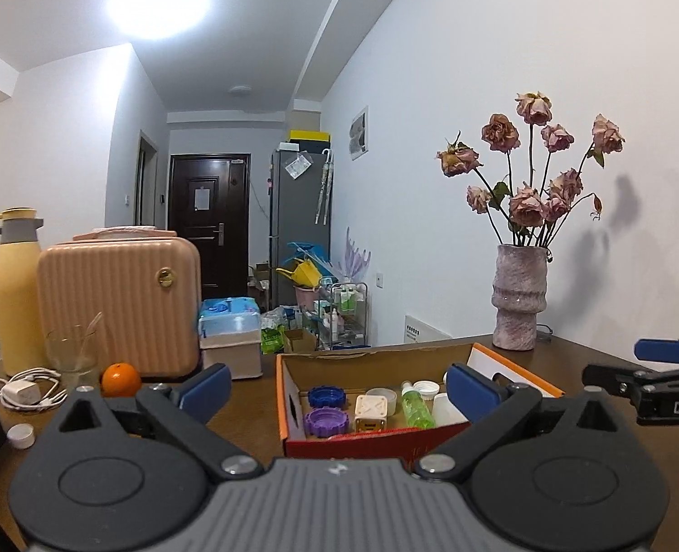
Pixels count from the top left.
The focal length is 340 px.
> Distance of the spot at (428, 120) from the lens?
approx. 142.8 cm
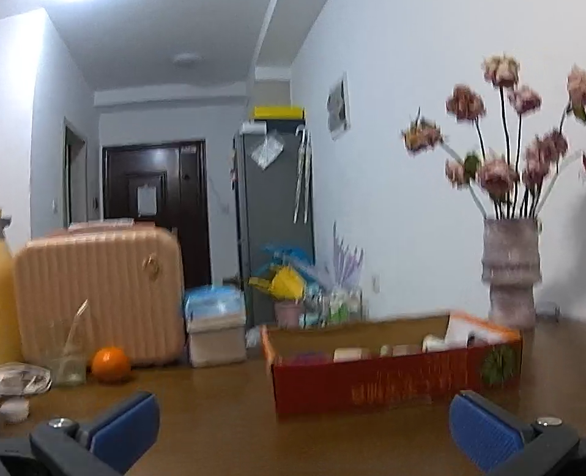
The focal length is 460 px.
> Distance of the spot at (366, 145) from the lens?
approx. 228.5 cm
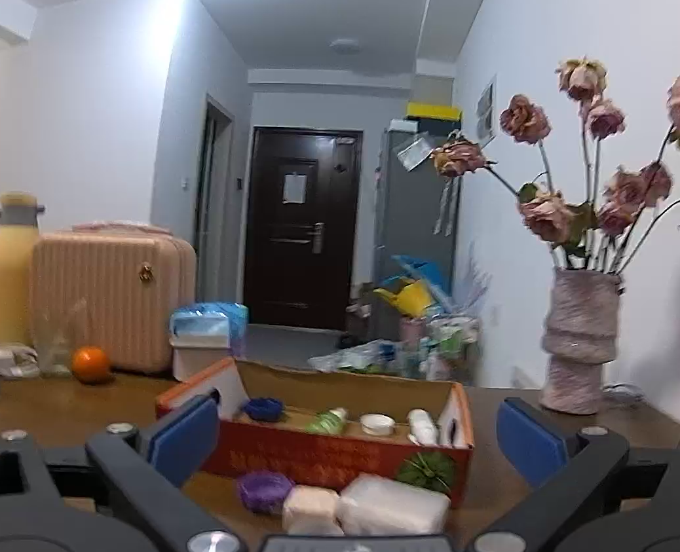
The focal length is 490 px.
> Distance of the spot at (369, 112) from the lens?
approx. 490.1 cm
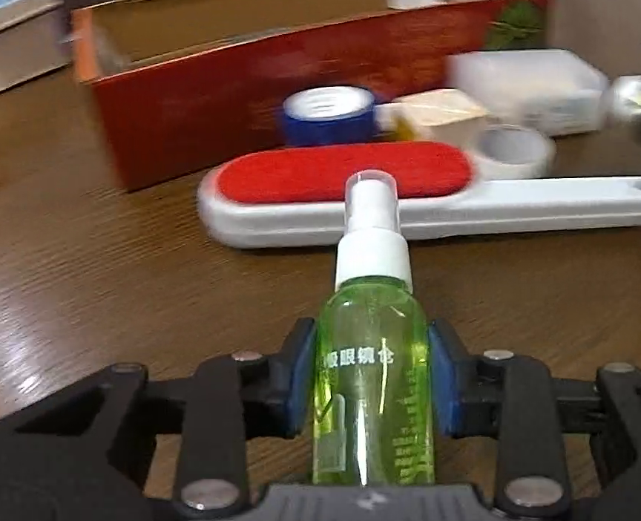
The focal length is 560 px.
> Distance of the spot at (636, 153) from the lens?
approx. 28.9 cm
